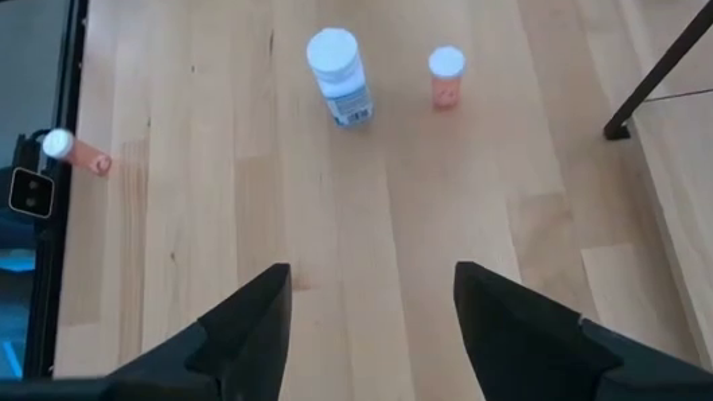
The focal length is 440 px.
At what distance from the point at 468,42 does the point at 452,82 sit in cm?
8.7

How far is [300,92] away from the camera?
426 millimetres

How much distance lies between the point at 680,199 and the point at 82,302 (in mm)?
498

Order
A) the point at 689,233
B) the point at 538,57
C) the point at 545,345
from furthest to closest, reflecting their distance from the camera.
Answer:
the point at 538,57 > the point at 689,233 > the point at 545,345

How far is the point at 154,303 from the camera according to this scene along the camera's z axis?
0.388m

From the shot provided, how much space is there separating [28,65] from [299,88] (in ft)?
5.551

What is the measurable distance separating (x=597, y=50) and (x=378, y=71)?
189mm

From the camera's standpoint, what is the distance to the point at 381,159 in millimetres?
391

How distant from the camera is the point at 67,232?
42.7 cm

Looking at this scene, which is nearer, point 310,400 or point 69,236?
point 310,400

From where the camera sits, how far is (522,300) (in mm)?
82

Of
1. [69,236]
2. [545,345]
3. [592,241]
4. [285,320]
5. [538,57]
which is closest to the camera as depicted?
[545,345]

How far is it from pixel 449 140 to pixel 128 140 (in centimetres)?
32.6

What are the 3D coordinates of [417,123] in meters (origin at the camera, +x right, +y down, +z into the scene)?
(0.054, -0.069, 0.395)

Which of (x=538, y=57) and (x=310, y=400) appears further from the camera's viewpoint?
(x=538, y=57)

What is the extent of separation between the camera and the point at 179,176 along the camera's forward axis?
1.384 ft

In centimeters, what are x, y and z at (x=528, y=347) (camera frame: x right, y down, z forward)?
(2.9, 2.5, 7.4)

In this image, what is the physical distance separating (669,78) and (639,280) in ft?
0.557

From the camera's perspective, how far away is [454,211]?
1.203 ft

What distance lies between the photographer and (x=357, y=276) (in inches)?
14.34

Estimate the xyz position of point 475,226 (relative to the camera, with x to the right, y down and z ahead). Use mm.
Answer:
(96, 21, 360)

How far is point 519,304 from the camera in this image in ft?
0.265

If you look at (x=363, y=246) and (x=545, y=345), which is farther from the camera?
(x=363, y=246)
